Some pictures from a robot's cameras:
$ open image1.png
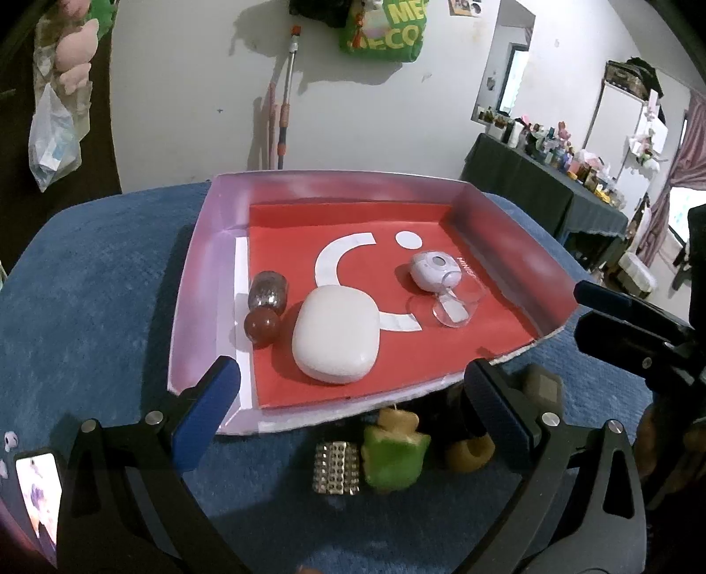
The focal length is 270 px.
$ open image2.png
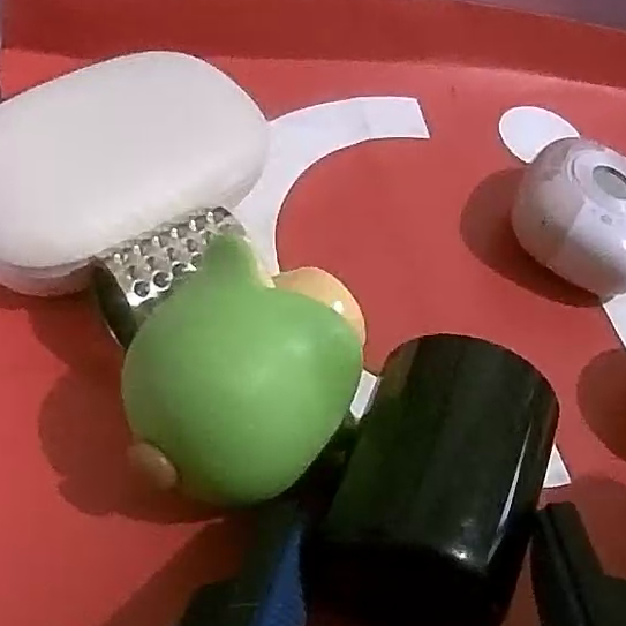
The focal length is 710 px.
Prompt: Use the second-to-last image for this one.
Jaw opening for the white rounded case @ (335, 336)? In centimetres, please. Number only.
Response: 5.8

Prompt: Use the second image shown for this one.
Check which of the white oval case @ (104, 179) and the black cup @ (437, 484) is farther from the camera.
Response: white oval case

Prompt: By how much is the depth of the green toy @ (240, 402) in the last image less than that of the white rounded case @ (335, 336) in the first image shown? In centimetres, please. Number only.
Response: 6.5

